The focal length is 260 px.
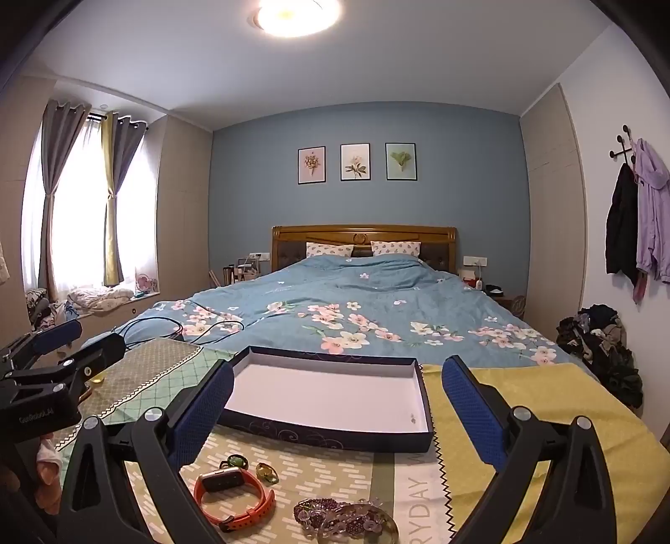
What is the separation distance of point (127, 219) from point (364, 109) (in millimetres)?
2679

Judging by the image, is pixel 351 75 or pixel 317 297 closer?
pixel 317 297

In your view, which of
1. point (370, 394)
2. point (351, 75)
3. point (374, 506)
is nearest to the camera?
point (374, 506)

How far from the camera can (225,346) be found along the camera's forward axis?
65.1cm

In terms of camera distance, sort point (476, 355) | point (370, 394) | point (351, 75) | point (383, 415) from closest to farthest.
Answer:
point (383, 415) < point (370, 394) < point (476, 355) < point (351, 75)

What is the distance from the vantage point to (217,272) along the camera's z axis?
2.87 metres

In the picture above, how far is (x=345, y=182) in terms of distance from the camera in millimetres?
2371

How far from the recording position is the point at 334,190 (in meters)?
2.41

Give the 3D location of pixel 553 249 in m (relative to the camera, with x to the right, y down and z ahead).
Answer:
(1.872, -0.351, 1.609)

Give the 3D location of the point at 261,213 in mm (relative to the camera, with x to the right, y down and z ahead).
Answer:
(-805, -829, 2616)

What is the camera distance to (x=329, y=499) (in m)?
0.17

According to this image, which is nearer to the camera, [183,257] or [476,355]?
[476,355]

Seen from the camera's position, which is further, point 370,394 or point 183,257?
point 183,257

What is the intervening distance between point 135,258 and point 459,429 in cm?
297.2

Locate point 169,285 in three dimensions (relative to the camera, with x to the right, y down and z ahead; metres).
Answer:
(-1.727, -0.045, 2.267)

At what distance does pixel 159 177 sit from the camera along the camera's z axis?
1.94m

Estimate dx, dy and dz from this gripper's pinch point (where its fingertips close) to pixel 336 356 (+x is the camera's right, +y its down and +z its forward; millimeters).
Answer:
(-2, 76, 295)

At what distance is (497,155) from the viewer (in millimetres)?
1960

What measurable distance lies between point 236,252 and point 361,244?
1425mm

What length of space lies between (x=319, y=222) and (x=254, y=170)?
992mm

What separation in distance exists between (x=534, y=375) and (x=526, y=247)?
240.3 cm

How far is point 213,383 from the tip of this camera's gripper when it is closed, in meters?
0.07

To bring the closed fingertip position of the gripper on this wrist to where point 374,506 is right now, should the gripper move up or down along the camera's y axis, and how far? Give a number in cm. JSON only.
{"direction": "down", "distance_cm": 14.8}

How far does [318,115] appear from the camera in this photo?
228.9 cm

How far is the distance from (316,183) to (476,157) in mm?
1649

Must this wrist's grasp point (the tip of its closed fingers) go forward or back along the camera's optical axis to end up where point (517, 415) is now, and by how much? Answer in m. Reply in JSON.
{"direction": "back", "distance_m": 0.073}

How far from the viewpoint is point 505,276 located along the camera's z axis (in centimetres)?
217.7
